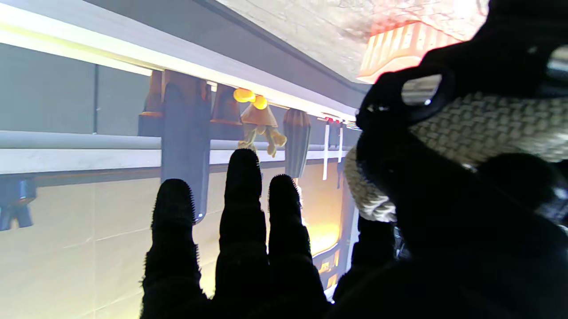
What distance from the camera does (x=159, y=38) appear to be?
1.148ft

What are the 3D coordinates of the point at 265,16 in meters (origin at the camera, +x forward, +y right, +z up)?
(0.422, -0.032, 0.250)

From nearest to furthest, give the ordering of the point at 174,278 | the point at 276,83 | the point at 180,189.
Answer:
the point at 174,278 → the point at 180,189 → the point at 276,83

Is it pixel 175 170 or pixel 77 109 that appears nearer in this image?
pixel 77 109

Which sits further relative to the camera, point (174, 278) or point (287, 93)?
point (287, 93)

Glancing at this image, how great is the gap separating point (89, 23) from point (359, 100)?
2.874ft

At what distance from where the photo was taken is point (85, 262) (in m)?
0.314

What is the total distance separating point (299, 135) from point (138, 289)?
49.1cm

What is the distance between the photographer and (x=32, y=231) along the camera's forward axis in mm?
269

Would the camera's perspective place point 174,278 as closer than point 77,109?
Yes

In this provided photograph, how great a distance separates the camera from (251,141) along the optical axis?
528 millimetres

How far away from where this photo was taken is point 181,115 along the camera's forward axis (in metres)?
0.392

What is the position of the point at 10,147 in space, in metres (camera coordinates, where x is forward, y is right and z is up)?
(0.247, -0.285, 0.013)

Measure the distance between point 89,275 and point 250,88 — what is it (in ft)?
1.321

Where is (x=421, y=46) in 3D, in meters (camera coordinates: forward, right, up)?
(0.362, 0.208, 0.170)

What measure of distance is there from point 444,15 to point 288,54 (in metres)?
0.344

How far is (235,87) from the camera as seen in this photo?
47.4 centimetres

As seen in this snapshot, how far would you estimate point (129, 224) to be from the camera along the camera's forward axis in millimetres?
351

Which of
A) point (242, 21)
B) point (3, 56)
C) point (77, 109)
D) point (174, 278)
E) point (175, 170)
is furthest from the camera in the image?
point (242, 21)

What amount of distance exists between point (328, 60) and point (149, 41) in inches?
16.93

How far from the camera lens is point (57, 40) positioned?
0.870 ft

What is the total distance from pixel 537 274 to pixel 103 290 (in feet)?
1.476

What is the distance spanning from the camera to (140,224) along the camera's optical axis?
0.362 metres
